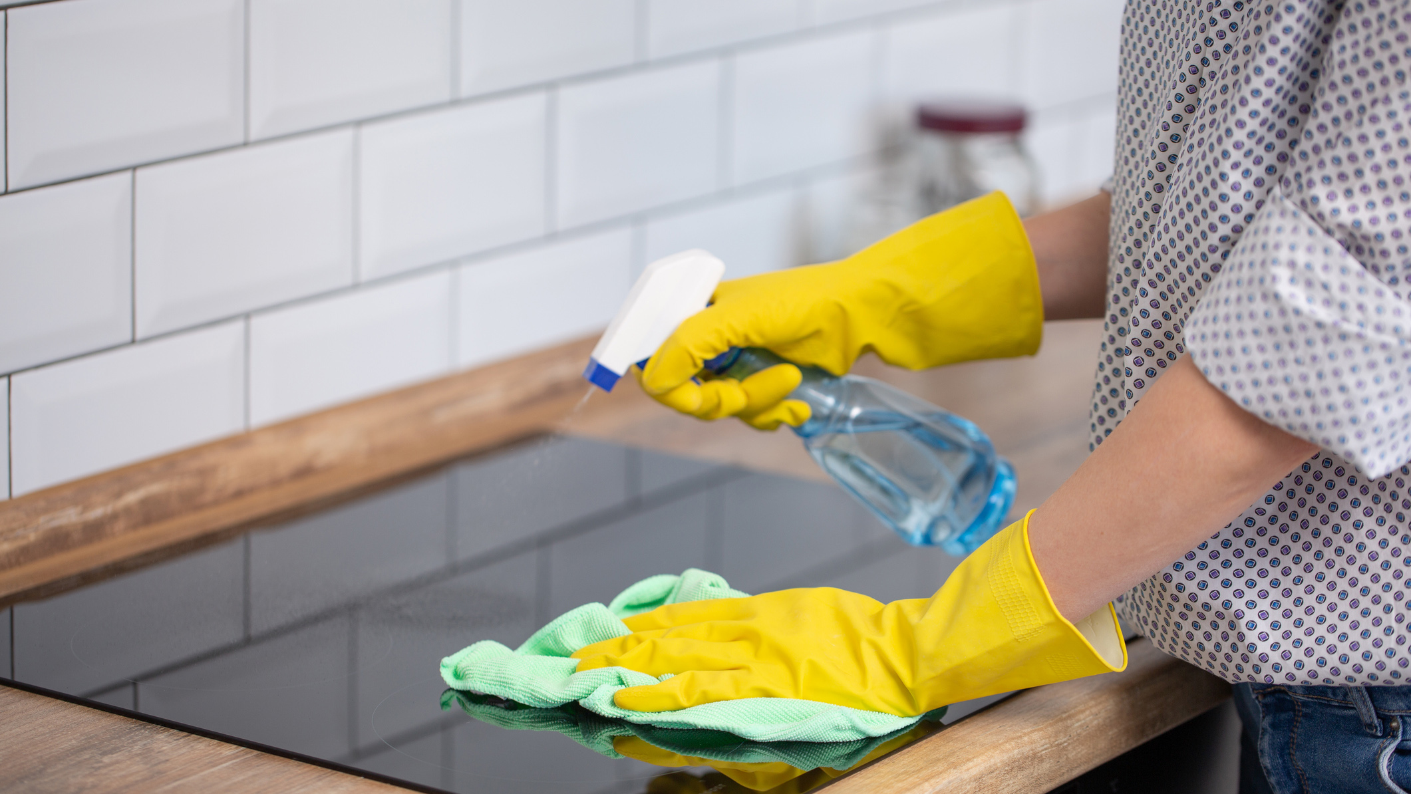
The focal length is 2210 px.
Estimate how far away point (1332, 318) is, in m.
0.89
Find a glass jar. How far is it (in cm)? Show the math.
Pixel: (972, 154)
Opposite edges: (916, 137), (1036, 175)
Apparent size = sqrt((1036 - 916)**2 + (175 - 137)**2) = 126 px
True size ~ 10.0 cm
Distance from the camera = focal length * true size / apparent size = 2210 * 10.0 / 126 = 175.4 cm
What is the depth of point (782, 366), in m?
1.13
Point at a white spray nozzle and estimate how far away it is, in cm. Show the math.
Pixel: (654, 312)
Opposite edges: (590, 381), (708, 254)
Apparent size = sqrt((708 - 590)**2 + (381 - 254)**2) = 173 px
True size ~ 8.6 cm
Distance from the camera = focal length * true size / apparent size = 2210 * 8.6 / 173 = 109.9 cm
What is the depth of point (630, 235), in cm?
152.6
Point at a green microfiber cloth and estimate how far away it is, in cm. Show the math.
Pixel: (597, 687)
Opposite edges: (449, 658), (919, 721)
Apparent size = sqrt((919 - 449)**2 + (721 - 658)**2) = 474 px
True size ~ 21.9 cm
Distance from the camera = focal length * true size / apparent size = 2210 * 21.9 / 474 = 102.1 cm
